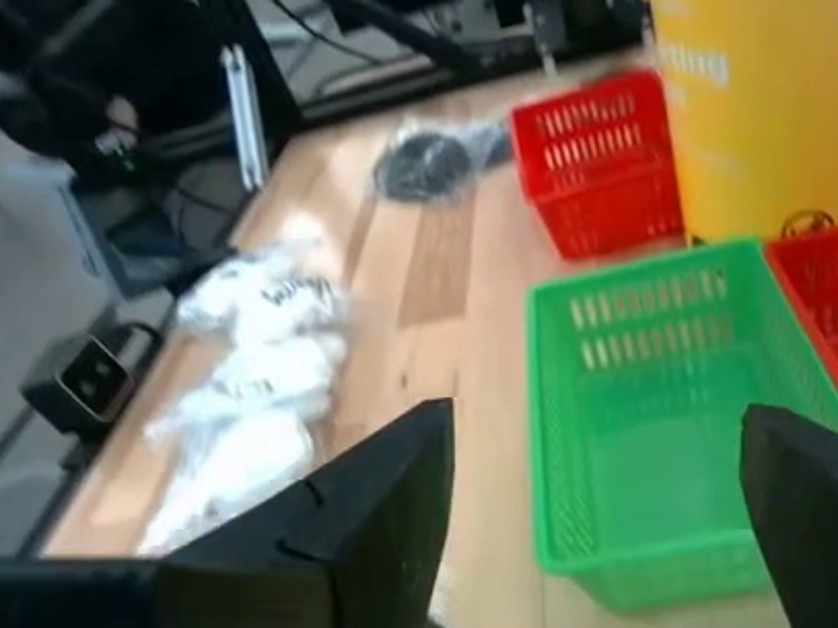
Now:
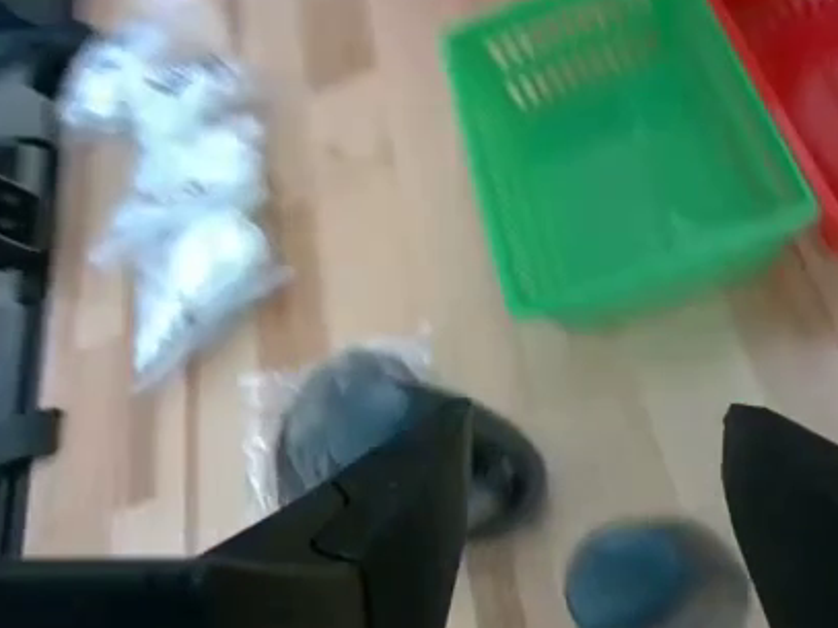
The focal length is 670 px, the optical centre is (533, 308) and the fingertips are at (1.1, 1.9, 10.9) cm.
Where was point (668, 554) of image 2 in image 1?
out of view
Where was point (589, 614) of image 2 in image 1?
out of view
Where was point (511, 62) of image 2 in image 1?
[588, 323]
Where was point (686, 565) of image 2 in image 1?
out of view
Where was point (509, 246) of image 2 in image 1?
[550, 489]
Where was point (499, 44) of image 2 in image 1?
[581, 304]
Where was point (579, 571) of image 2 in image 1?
out of view
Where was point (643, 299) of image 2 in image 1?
[689, 581]
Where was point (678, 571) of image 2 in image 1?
out of view
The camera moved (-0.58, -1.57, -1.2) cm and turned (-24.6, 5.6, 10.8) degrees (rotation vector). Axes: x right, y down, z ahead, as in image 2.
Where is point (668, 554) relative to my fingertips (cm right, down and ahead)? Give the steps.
In image 1: out of view, so can't triangulate
Depth: about 14.8 cm
Right of the camera = (x - centre x) * depth / focal length = (668 - 533) * 14.8 / 670 = 3.0 cm
Down from the camera = (y - centre y) * depth / focal length = (554 - 308) * 14.8 / 670 = 5.4 cm
From the fingertips = (right, down, depth) - fingertips = (3.0, 5.4, 14.8) - (1.1, 1.9, 10.9) = (1.9, 3.5, 3.9) cm
Between the fingers? no
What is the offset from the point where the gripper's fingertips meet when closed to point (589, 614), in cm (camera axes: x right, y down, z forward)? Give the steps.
In image 1: out of view, so can't triangulate
Depth: about 14.5 cm
Right of the camera = (x - centre x) * depth / focal length = (589 - 533) * 14.5 / 670 = 1.2 cm
Down from the camera = (y - centre y) * depth / focal length = (614 - 308) * 14.5 / 670 = 6.6 cm
From the fingertips = (right, down, depth) - fingertips = (1.2, 6.6, 14.5) - (1.1, 1.9, 10.9) = (0.1, 4.7, 3.6) cm
Between the fingers? no
